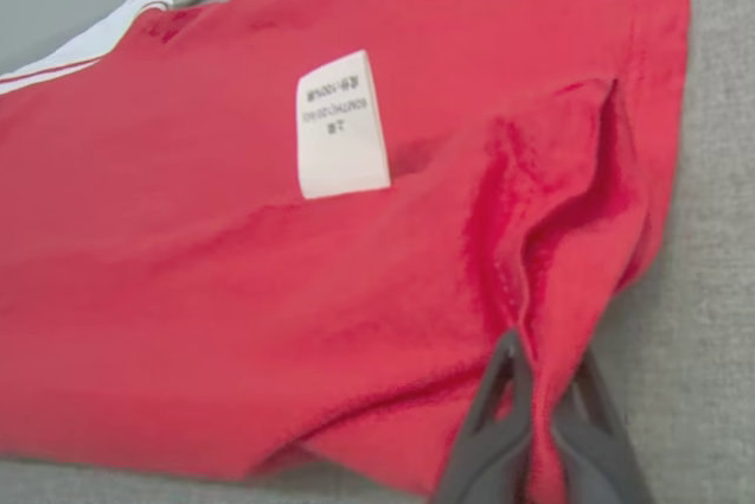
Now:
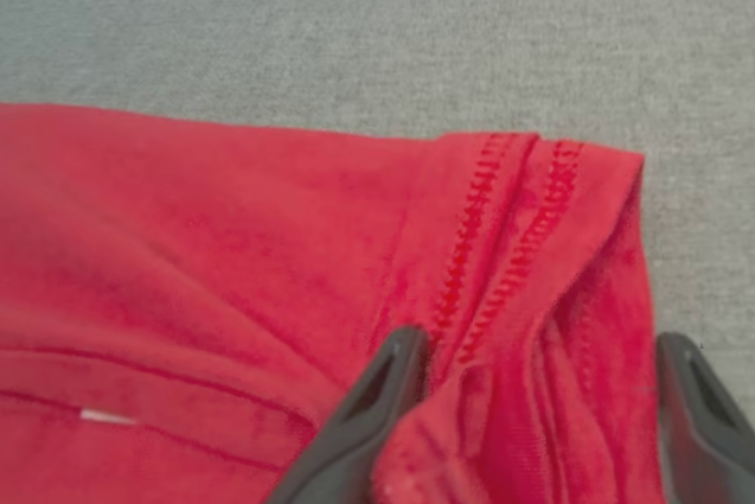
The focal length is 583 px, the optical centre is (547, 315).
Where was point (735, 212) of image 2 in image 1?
out of view
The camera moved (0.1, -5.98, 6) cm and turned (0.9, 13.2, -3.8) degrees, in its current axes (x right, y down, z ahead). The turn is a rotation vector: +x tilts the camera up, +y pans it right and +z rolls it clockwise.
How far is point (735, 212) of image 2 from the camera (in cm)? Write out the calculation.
In image 1: out of view, so can't triangulate
Depth by eye ~ 11.7 cm
